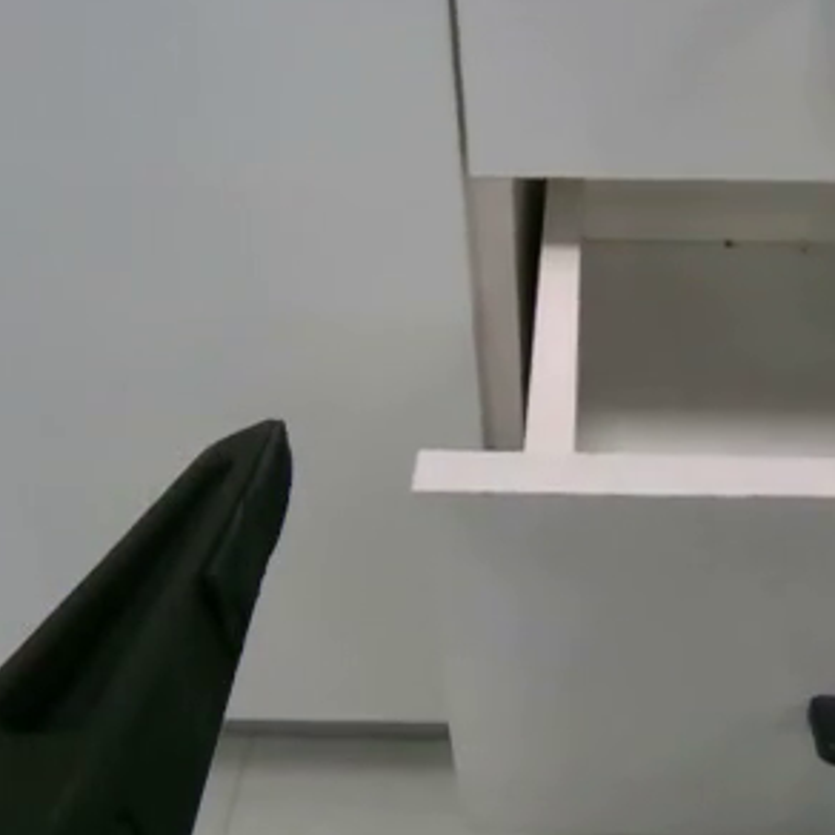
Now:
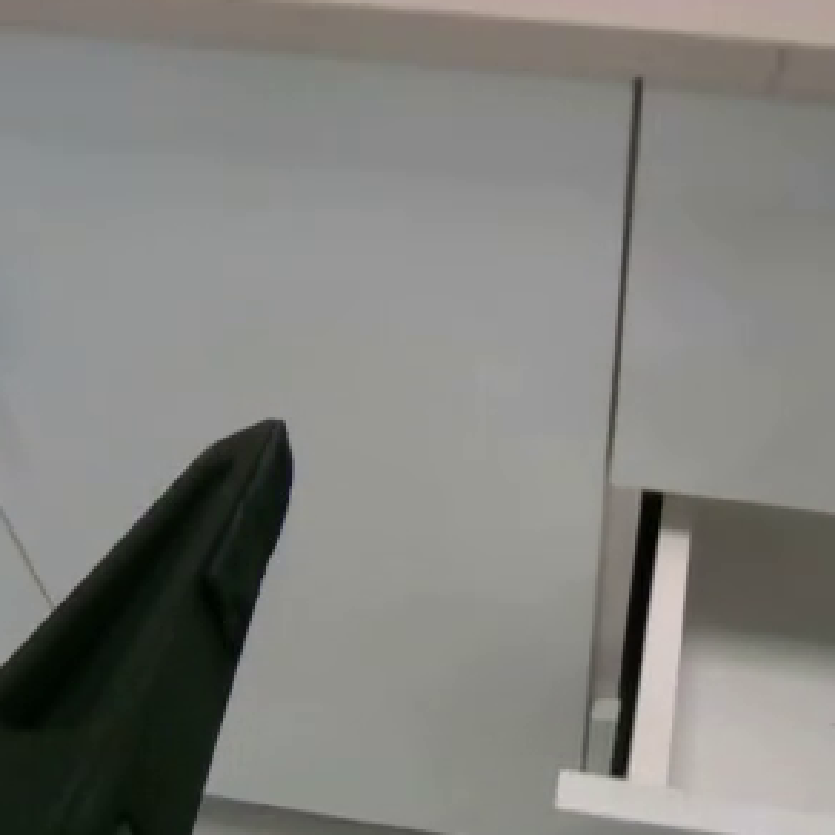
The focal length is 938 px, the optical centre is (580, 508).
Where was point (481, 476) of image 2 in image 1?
[315, 185]
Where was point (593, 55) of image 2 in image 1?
out of view
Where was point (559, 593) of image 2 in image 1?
[434, 352]
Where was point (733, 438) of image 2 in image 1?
[612, 84]
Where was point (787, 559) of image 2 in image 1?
[707, 345]
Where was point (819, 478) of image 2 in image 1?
[722, 133]
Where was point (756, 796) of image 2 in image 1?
hidden
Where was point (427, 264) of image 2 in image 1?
out of view
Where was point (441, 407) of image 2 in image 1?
[248, 82]
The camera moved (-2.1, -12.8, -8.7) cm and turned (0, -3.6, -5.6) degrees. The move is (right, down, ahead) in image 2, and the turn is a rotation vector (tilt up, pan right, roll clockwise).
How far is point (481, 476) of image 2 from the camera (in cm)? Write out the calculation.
Match in image 1: (315, 185)
Lens distortion: small
Corrected for the turn = (315, 185) rotated by (0, 3.6, 5.6) degrees = (410, 169)
Disparity in y = 169 − 476 = -307 px
Pixels from centre = 169 − 508 = -339 px
Depth = (focal length × move down − pixels from centre × move ahead) / disparity = (938 × (-12.8) − (-339) × (-8.7)) / (-307) = (-12006.4 − 2949.3) / (-307) = -14955.7 / (-307) = 48.7 cm
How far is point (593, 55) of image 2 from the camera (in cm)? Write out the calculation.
Match in image 1: out of view, so can't triangulate
Depth ≈ 32.6 cm
